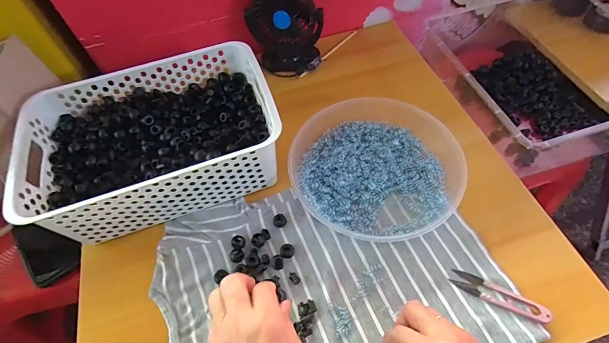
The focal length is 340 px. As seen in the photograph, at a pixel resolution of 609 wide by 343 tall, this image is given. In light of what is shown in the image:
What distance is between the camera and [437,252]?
1.381 feet

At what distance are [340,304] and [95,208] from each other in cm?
29.6

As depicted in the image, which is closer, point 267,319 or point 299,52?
point 267,319

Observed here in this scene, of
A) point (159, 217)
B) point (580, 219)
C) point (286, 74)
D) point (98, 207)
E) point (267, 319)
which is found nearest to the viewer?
point (267, 319)

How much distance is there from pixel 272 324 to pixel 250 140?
0.239 meters

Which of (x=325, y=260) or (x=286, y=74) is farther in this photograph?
(x=286, y=74)

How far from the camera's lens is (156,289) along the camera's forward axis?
0.406 m

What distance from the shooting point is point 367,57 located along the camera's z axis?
64.2 centimetres

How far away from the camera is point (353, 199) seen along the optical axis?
0.449 m

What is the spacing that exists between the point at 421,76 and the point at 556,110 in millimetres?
266

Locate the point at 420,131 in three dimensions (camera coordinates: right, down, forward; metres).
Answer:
(0.168, -0.058, 0.493)

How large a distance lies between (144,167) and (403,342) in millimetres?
359

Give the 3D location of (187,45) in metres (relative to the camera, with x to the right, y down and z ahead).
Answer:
(-0.221, -0.238, 0.641)

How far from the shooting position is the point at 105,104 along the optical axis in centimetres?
48.6

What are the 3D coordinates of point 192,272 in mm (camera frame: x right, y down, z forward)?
(-139, 125, 422)

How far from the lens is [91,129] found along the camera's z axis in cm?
46.4

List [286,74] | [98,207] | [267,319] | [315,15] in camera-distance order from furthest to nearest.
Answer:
[286,74]
[315,15]
[98,207]
[267,319]

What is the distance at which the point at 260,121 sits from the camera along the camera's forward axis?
1.546 ft

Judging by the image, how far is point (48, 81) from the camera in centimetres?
51.9

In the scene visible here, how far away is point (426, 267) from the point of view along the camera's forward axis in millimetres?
412

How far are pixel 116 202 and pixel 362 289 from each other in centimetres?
29.9

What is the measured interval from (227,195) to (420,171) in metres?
0.266

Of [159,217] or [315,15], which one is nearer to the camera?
[159,217]
